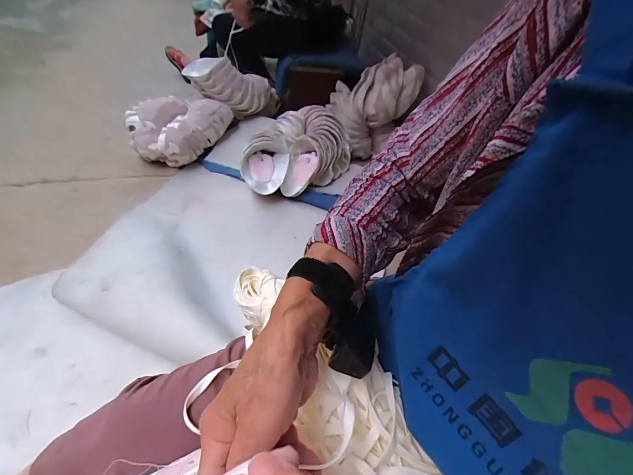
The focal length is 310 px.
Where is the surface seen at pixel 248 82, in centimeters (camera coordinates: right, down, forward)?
(-30.9, -70.8, 143.1)

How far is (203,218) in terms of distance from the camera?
1.014m

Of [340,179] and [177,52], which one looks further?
[177,52]

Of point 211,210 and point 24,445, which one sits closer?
point 24,445

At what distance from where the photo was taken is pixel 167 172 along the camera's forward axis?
1207 mm

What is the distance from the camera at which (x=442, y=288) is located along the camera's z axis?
0.771ft

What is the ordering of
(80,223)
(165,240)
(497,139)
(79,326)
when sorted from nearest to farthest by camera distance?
(497,139)
(79,326)
(165,240)
(80,223)

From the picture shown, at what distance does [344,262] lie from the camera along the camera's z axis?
26.0 centimetres

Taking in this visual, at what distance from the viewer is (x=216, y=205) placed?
1095mm

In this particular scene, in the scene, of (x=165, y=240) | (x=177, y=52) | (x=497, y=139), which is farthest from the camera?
(x=177, y=52)

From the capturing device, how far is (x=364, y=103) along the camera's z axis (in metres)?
1.224

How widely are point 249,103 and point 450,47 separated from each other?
0.830 metres

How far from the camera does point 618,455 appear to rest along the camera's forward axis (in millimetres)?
155

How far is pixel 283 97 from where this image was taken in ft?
5.011

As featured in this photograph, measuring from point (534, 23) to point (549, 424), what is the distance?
0.764 ft

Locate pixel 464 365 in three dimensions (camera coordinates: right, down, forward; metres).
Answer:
(0.107, 0.092, 0.226)

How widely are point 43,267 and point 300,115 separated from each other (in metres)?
0.991

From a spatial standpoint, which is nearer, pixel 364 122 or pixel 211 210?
pixel 211 210

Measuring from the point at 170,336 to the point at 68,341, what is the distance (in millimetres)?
229

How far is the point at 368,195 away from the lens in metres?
0.287

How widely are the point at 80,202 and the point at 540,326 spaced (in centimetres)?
127.6

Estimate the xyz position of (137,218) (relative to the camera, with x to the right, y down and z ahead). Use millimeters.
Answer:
(-537, -57, 942)

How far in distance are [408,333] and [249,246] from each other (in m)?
0.767
